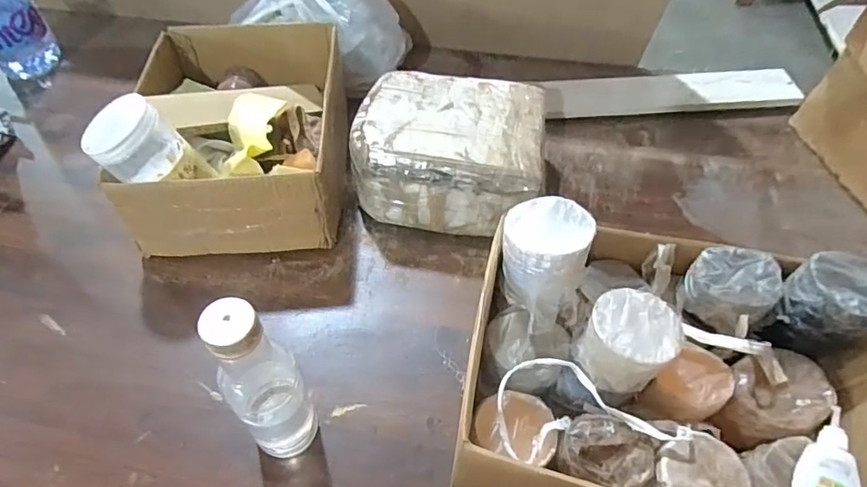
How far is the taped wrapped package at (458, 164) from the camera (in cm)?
65.7
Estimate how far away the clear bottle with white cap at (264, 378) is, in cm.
42.9
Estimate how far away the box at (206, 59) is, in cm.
68.1
